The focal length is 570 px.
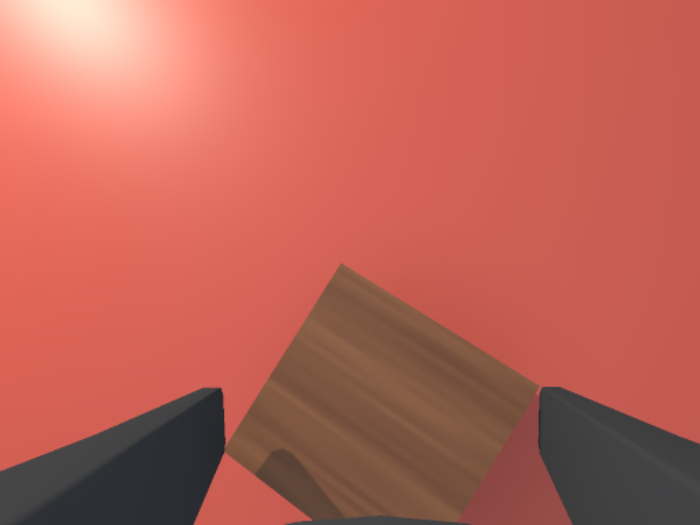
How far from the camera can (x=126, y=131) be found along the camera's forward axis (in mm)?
246

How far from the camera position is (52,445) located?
0.228m

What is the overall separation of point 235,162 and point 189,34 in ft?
0.210

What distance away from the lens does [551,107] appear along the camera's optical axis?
211 mm

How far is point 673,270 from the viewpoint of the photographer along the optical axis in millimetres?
194

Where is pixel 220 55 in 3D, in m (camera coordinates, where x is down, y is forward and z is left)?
(-0.088, 0.243, 0.055)

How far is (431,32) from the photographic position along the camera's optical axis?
0.226m

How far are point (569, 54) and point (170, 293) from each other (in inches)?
7.08

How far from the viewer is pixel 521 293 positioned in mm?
202

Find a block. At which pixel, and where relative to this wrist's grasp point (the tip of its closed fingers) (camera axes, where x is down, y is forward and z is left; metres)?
(379, 412), offset (-0.001, 0.002, 0.000)

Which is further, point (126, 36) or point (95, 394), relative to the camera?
point (126, 36)

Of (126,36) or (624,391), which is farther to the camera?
(126,36)

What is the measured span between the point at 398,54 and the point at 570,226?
0.312ft

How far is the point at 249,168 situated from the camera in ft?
0.759

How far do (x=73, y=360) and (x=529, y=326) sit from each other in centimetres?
18.0

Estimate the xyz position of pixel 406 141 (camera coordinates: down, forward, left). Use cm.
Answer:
(-4.7, 22.0, -2.2)

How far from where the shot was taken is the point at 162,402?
0.729 ft

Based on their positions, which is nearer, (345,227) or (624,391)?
(624,391)
